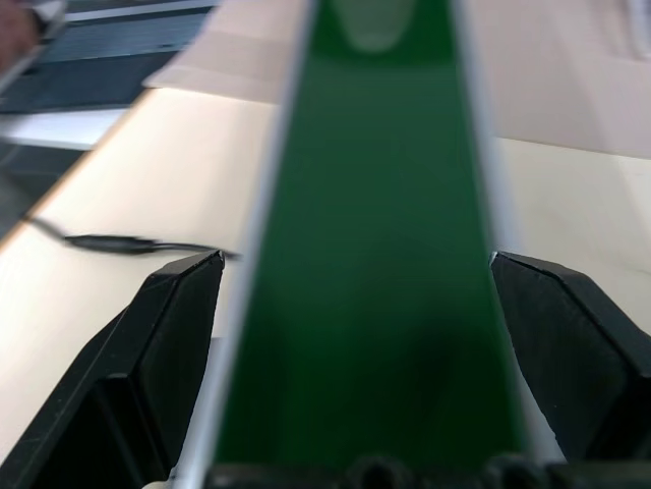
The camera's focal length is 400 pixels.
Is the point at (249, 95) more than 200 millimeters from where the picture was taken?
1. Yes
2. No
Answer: 1
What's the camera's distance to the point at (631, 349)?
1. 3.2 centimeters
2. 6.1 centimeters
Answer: 2
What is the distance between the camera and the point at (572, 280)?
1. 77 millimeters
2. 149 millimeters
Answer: 1
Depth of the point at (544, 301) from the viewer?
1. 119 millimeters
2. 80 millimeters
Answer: 2
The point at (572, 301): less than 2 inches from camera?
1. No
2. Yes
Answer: 1
